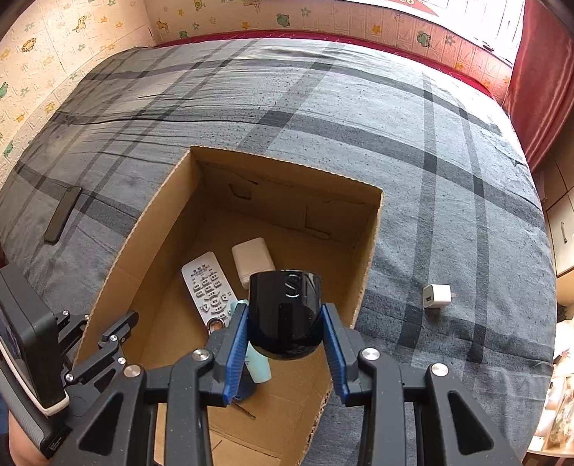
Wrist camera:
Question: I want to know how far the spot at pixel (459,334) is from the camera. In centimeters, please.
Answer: 22.7 centimeters

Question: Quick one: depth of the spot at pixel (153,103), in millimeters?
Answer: 530 millimeters

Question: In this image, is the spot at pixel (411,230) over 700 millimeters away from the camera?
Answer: No

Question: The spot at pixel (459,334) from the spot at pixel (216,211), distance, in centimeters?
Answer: 37.9 centimeters

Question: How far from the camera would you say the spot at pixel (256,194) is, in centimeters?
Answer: 27.9 centimeters

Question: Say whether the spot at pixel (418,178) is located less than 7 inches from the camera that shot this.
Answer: No

